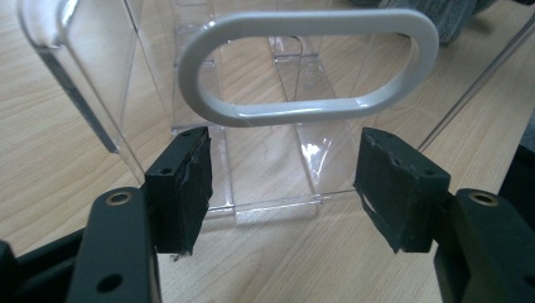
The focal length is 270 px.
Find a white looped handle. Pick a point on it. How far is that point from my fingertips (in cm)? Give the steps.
Where the fingertips would meet: at (291, 156), depth ≈ 11.2 cm
White looped handle: at (370, 22), depth ≈ 6.1 cm
Forward = object depth − fingertip depth = 6.1 − 11.2 = -5.1 cm
Right of the fingertips ≈ 1.3 cm
Down from the fingertips ≈ -3.1 cm
Distance = √(forward² + right² + down²) = √((-5.1)² + 1.3² + (-3.1)²) = 6.1 cm
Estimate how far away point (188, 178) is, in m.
0.083
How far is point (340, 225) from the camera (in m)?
0.179
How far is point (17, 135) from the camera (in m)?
0.203
